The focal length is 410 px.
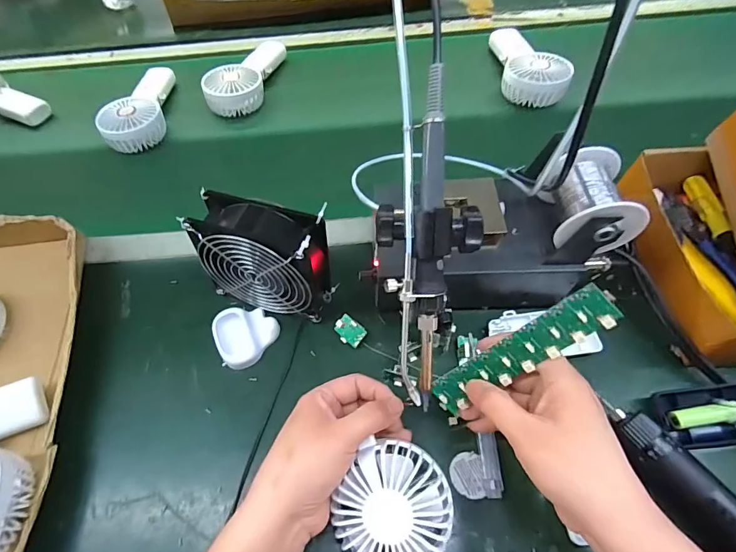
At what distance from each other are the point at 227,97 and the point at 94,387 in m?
0.421

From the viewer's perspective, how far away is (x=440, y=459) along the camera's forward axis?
351mm

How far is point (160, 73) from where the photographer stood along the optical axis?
24.72 inches

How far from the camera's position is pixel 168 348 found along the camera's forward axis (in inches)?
15.72

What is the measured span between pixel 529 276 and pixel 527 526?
20.6cm

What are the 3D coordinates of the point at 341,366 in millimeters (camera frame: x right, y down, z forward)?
(-28, 87, 396)

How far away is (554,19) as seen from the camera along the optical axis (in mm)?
738

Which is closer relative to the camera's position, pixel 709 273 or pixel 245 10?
pixel 709 273

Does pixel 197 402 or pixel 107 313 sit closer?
pixel 197 402

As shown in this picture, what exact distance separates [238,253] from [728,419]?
1.383 feet

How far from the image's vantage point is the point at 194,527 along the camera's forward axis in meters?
0.320

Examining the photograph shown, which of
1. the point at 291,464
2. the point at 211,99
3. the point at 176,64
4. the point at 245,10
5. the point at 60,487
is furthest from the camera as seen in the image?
the point at 245,10

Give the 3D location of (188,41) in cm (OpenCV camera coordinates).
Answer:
(-32.7, -42.2, 71.6)

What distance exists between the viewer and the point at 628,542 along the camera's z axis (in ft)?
0.797

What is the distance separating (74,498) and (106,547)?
0.053 metres

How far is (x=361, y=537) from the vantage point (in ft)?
0.932

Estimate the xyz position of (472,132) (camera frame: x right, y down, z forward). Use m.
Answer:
(0.154, -0.215, 0.640)

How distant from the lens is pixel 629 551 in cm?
24.3

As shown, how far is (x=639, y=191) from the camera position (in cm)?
43.9

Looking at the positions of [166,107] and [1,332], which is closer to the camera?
[1,332]

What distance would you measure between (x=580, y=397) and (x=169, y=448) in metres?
0.328

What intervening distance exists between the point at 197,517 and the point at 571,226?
378 millimetres

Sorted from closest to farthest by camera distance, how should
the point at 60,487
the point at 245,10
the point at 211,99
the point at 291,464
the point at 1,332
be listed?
the point at 291,464, the point at 60,487, the point at 1,332, the point at 211,99, the point at 245,10
